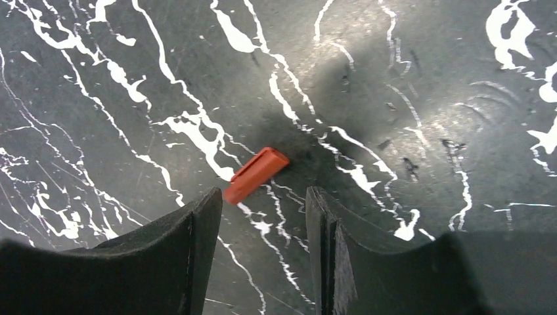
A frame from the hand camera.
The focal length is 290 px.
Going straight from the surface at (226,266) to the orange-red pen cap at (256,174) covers 7.3 centimeters.
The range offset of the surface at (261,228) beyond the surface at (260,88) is 2.3 centimeters.
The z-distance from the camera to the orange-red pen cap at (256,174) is 15.5 centimeters.
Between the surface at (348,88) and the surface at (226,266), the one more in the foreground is the surface at (348,88).
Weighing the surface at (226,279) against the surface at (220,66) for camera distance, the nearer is the surface at (220,66).
